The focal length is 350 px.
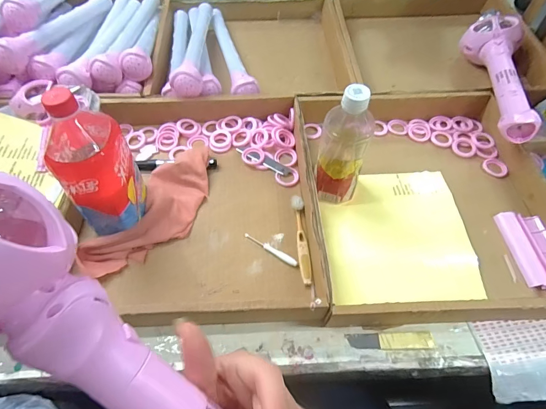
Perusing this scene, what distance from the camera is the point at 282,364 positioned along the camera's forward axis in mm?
417

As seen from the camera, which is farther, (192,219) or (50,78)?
(50,78)

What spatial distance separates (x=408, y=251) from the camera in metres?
0.504

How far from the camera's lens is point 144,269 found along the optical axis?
47.0cm

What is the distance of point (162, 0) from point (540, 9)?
0.783m

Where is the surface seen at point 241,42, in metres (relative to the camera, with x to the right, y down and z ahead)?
(-0.071, -0.358, 0.771)

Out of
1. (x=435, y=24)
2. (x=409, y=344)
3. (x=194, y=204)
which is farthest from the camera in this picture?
(x=435, y=24)

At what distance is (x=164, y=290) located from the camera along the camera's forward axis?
0.452 m

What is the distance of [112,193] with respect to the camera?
41.7 centimetres

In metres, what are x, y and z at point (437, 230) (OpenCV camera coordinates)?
(0.233, 0.038, 0.514)

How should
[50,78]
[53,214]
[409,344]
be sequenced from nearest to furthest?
[53,214], [409,344], [50,78]

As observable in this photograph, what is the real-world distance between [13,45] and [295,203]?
1.692 ft

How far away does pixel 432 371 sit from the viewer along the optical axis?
0.430 meters

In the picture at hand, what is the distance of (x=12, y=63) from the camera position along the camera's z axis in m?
0.551

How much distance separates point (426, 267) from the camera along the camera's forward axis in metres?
0.487

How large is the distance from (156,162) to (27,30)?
0.333 m

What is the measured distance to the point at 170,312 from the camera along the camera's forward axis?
1.261 feet

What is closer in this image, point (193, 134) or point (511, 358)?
point (511, 358)

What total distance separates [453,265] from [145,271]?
415mm

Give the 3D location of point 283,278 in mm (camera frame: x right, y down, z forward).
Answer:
(13, 99, 472)

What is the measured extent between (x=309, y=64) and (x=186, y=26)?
0.294 m

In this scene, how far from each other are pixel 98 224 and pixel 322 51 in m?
0.577

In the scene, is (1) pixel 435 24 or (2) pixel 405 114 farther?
(1) pixel 435 24
